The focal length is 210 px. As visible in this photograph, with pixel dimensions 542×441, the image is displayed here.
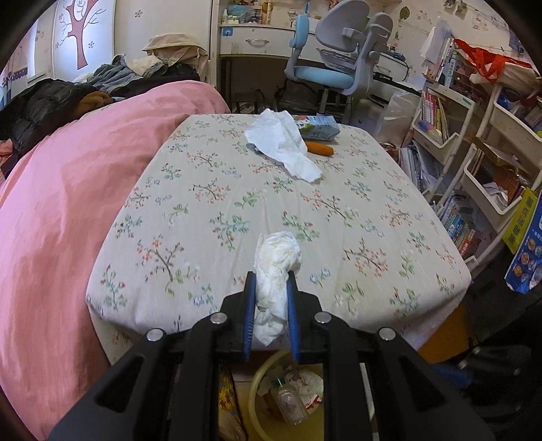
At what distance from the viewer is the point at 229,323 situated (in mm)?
75

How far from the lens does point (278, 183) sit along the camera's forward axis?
0.291 m

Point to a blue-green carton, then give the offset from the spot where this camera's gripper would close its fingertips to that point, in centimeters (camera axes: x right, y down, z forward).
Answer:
(318, 127), offset (9.4, -23.0, 23.7)

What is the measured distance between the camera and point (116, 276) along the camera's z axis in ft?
0.527

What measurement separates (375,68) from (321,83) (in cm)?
61.0

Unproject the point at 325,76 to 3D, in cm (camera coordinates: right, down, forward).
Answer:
(23.4, -65.3, 70.7)

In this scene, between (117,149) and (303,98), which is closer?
(117,149)

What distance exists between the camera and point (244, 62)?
4.120 feet

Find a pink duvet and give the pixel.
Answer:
(68, 190)

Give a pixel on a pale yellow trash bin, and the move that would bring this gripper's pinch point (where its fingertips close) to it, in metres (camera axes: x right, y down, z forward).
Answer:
(257, 383), offset (-0.019, 0.196, 0.116)

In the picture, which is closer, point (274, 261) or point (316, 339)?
point (316, 339)

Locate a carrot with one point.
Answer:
(320, 148)

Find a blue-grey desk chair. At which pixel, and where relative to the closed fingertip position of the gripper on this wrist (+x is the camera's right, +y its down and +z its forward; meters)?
(335,68), offset (0.289, -0.744, 0.563)

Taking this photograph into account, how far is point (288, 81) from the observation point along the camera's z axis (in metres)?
1.356

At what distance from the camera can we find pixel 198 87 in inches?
23.02

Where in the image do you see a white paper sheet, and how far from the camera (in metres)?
[285, 146], 0.325 metres

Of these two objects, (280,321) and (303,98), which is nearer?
(280,321)

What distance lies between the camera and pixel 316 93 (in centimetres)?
142.7

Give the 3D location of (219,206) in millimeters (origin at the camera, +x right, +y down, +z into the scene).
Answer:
(-62, -26, 246)

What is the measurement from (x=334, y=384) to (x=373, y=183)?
0.342m

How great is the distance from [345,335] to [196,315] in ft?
0.425

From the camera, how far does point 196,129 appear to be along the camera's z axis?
1.308ft

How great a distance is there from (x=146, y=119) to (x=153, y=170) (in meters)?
0.178
